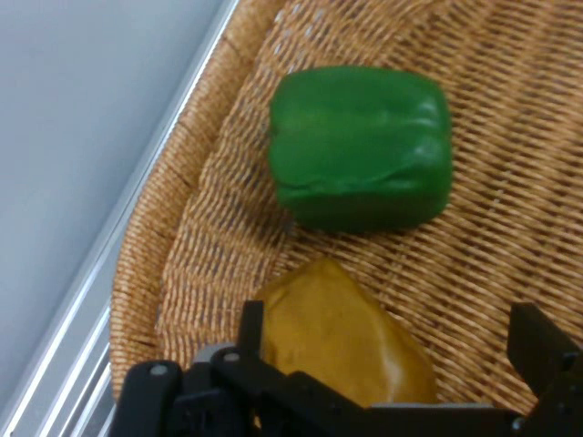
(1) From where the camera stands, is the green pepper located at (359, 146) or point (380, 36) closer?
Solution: green pepper located at (359, 146)
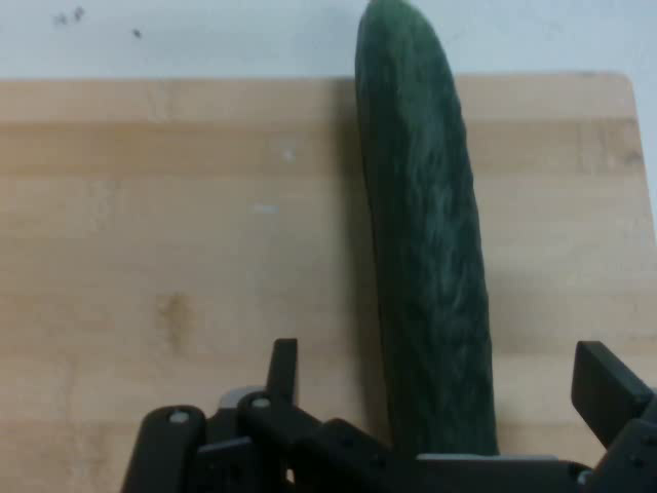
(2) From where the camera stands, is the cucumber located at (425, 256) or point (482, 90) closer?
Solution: cucumber located at (425, 256)
